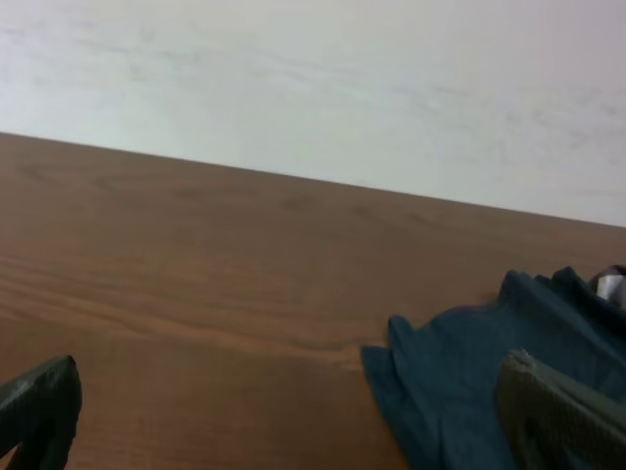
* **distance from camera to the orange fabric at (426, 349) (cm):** Orange fabric not visible
* **pixel of the white wall:** (288, 78)
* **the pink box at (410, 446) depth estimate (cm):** No pink box in view
